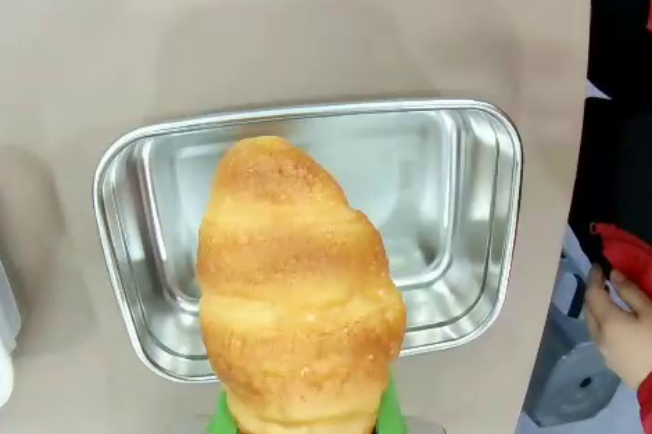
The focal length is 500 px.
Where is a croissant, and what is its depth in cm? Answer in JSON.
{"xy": [301, 312], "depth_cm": 10.5}
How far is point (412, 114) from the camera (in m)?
0.247
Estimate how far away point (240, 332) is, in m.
0.104
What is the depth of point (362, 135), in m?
0.249
